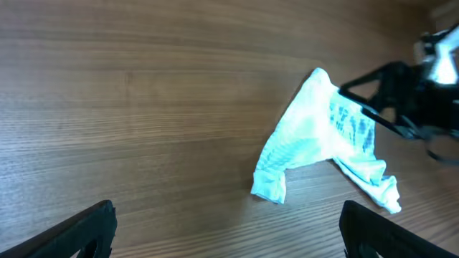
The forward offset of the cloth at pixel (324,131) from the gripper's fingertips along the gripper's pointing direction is 31.1 centimetres.
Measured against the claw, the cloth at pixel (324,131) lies right.
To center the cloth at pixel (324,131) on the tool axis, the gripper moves 17.3 centimetres to the right and 11.9 centimetres down.
